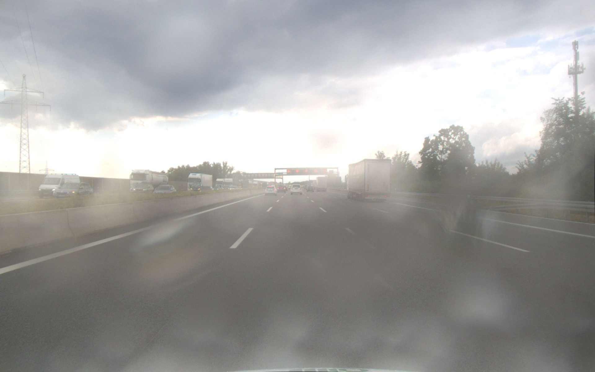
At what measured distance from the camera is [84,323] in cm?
551

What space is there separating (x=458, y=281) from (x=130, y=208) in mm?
14891

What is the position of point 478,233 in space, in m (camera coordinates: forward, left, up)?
(16.42, -5.79, -1.59)

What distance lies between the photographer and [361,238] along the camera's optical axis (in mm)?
14459

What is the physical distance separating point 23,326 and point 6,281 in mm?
3060

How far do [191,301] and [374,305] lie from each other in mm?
2376

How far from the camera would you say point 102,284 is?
7690 mm

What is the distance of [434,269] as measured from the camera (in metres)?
9.26

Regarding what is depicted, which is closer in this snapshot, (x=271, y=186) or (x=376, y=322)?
(x=376, y=322)

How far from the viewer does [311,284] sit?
25.2 ft

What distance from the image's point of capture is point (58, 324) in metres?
5.46

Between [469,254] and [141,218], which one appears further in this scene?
[141,218]

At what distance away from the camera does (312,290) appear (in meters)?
7.28

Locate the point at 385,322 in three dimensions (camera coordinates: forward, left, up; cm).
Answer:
(570, -94, -151)

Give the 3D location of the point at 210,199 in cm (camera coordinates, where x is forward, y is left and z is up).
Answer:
(3902, 718, -124)

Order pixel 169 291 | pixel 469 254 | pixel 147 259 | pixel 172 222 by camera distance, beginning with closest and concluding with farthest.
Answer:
1. pixel 169 291
2. pixel 147 259
3. pixel 469 254
4. pixel 172 222

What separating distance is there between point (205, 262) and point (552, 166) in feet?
142

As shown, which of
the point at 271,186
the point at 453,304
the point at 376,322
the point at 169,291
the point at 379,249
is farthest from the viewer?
the point at 271,186

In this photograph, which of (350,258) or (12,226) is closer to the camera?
(350,258)

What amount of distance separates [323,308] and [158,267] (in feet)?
14.1

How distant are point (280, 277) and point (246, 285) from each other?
879 mm

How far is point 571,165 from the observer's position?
33576 millimetres

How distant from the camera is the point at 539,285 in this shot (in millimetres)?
7768
